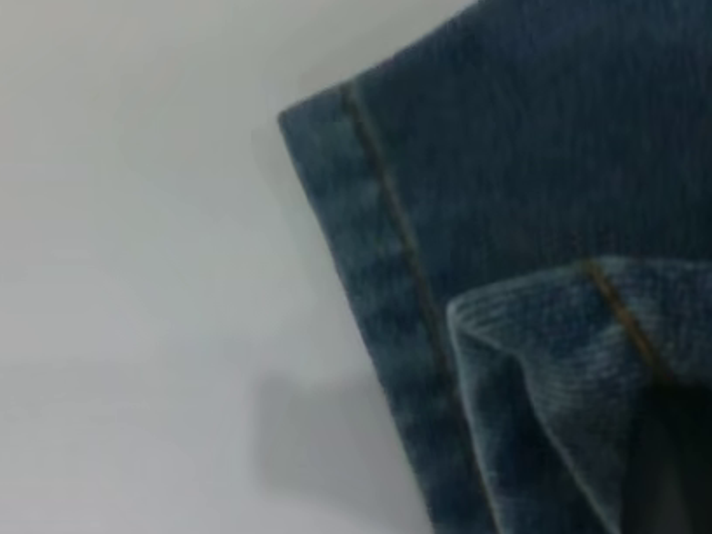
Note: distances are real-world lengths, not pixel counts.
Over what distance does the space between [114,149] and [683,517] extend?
0.176m

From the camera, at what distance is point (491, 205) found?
203 millimetres

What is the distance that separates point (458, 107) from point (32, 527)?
141mm

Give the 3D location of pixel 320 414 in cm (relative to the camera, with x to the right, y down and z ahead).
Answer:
(-0.8, 3.3, 24.0)

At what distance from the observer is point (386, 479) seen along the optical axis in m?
0.238

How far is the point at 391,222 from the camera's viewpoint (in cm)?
20.8

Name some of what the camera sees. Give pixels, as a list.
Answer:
- leg [573, 334]

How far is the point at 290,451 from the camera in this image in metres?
0.242

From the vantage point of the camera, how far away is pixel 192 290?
9.61 inches

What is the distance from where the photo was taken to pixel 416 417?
0.211m

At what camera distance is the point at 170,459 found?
0.247 metres

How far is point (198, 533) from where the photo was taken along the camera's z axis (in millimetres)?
246

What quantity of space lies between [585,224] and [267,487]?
0.313 ft

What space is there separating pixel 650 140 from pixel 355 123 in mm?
55

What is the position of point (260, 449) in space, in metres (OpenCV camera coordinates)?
(-0.022, 0.041, 0.243)
